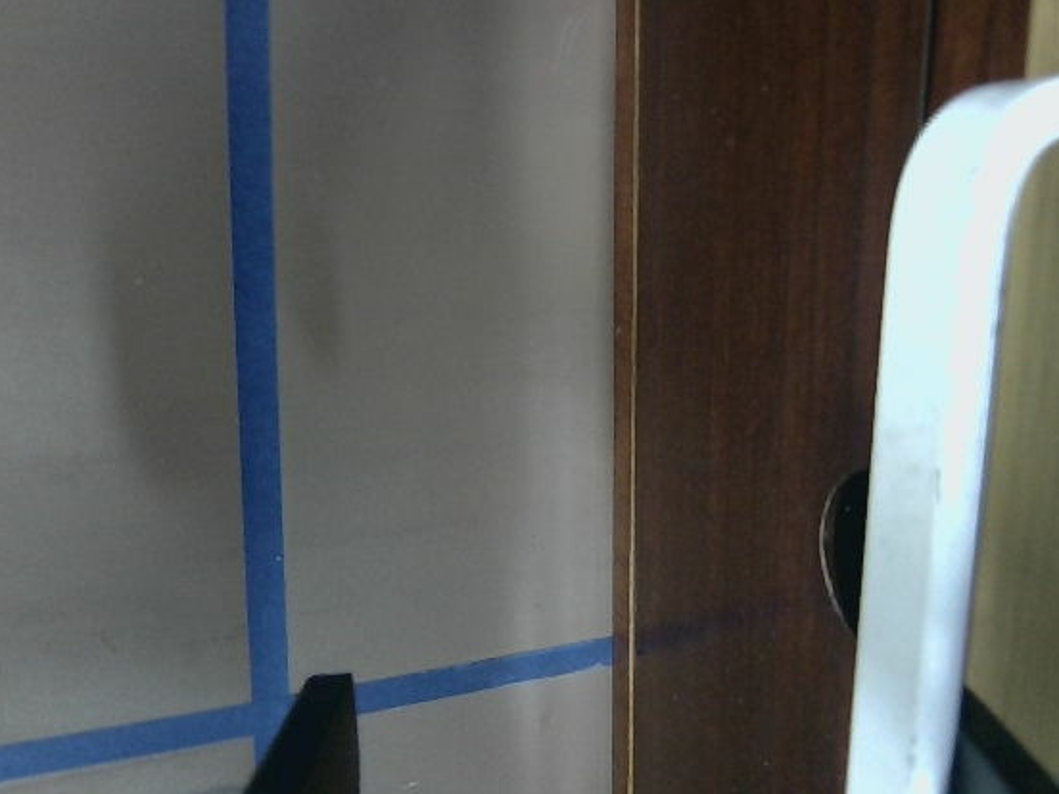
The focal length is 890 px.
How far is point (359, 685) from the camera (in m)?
0.254
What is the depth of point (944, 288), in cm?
11.6
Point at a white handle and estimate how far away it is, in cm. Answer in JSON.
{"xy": [973, 156], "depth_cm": 11.4}
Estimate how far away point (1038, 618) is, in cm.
13.2
